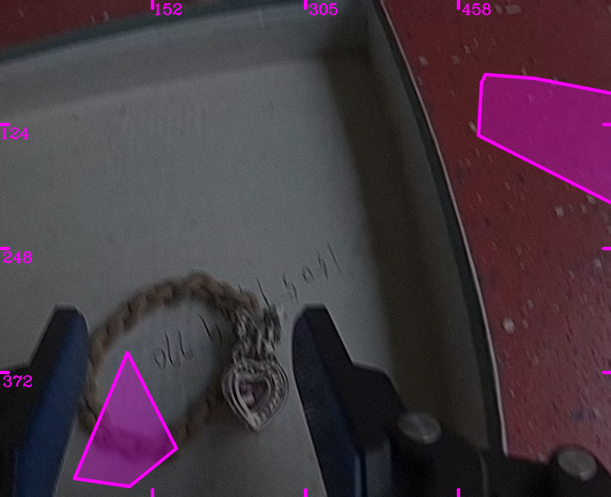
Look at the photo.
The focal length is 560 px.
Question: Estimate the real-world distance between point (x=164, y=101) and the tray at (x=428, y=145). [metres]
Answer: about 0.115m

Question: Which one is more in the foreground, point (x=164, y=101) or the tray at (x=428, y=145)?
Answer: the tray at (x=428, y=145)

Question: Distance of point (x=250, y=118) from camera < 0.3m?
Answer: yes

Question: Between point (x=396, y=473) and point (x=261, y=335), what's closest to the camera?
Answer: point (x=396, y=473)

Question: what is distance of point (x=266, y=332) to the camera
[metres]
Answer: about 0.159m

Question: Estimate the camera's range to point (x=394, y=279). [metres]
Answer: about 0.168m

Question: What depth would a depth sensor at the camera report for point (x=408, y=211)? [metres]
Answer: about 0.177m

